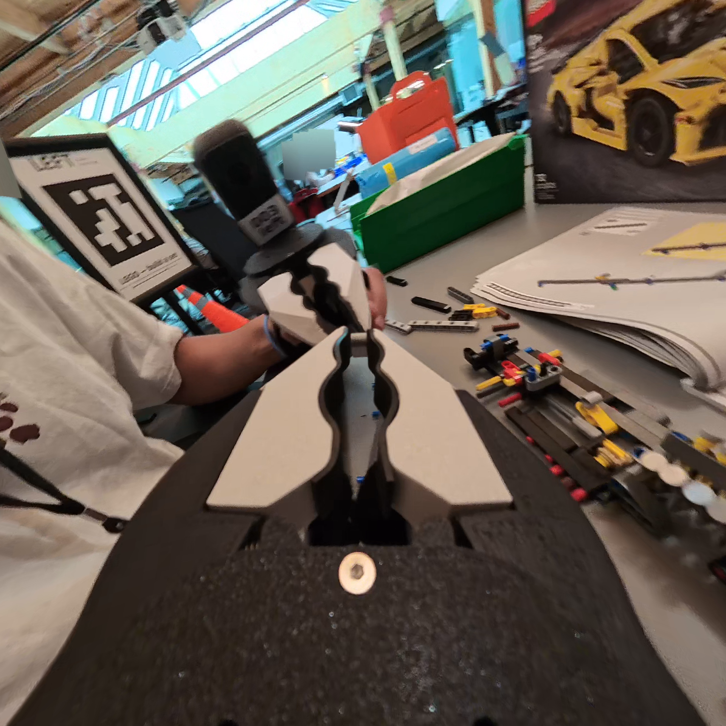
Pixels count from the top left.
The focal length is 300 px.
measured depth of the surface at (581, 16):
33.0 centimetres
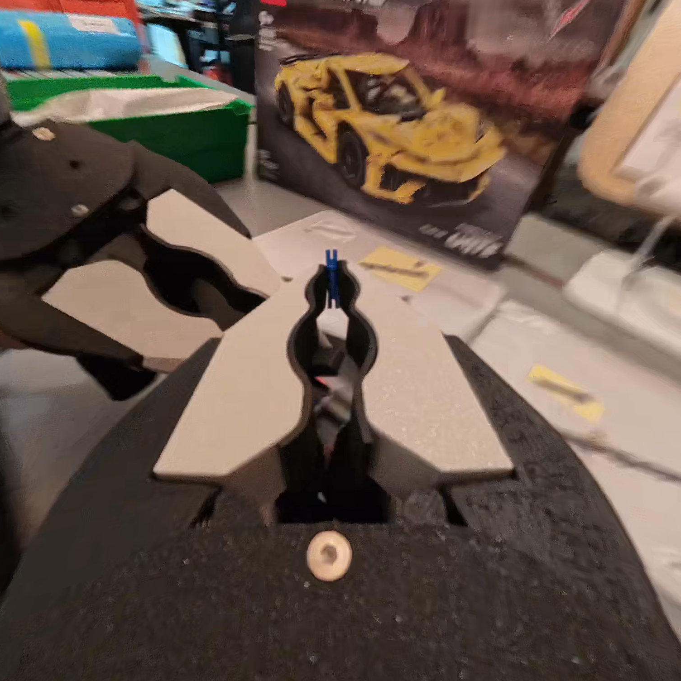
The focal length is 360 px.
measured depth of the surface at (475, 474):
6.7 centimetres
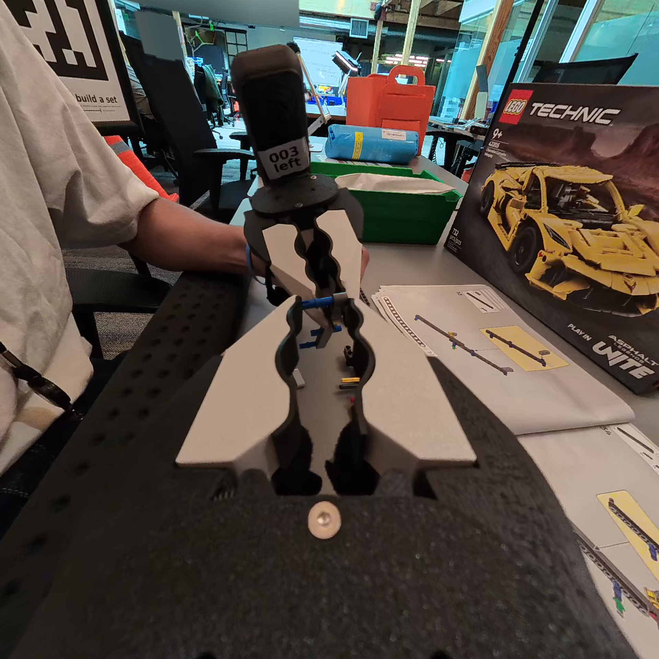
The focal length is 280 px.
measured depth of the surface at (532, 254):
40.6 centimetres
